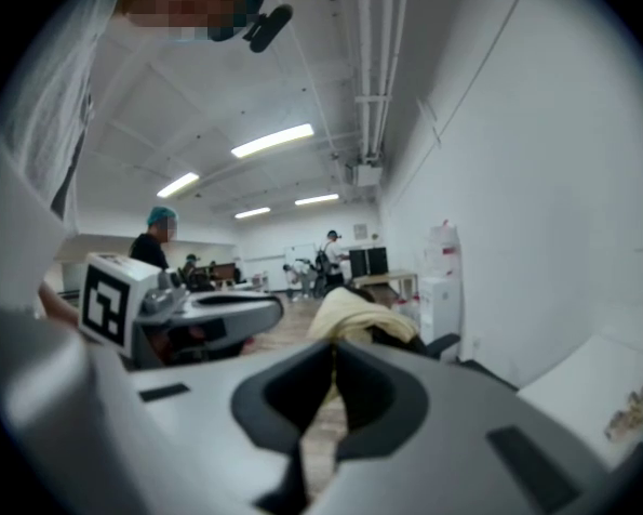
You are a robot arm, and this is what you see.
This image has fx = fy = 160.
farther item, the point at (x=357, y=162) vs the garment at (x=357, y=315): The point at (x=357, y=162)
depth of the point at (x=391, y=263): 4.2 m
range to the point at (x=460, y=291): 1.1 m
range to the point at (x=440, y=232): 1.2 m
